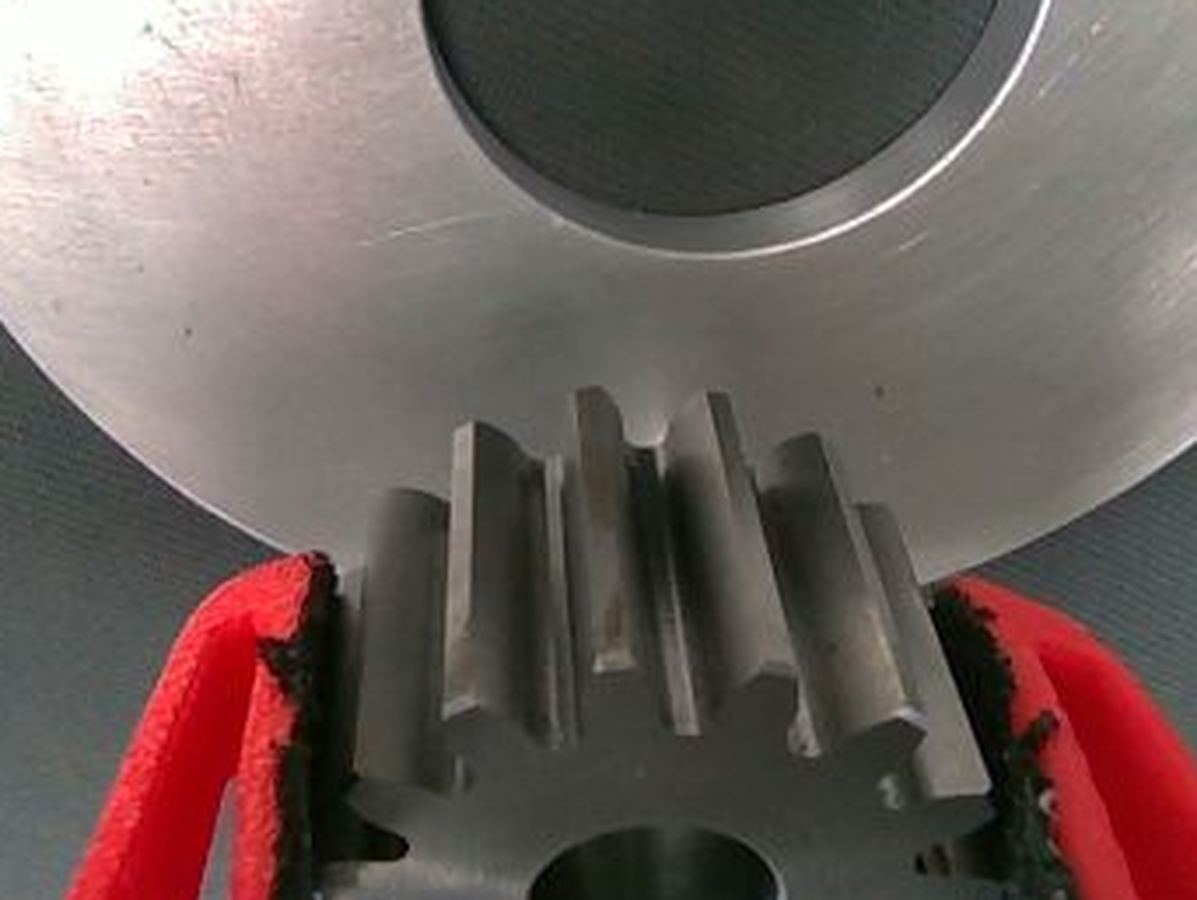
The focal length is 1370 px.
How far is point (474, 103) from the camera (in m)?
0.12
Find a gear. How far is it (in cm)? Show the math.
Pixel: (663, 761)
Opposite edges: (345, 733), (978, 751)
Span in the image = √((978 − 345)² + (751 − 733)²) = 633 px
Physical span ≈ 3.6 cm
Distance from the camera = focal length × physical span ÷ span in the image = 1370 × 3.6 ÷ 633 = 7.8 cm
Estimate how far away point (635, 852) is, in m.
0.09
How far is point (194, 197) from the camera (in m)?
0.11
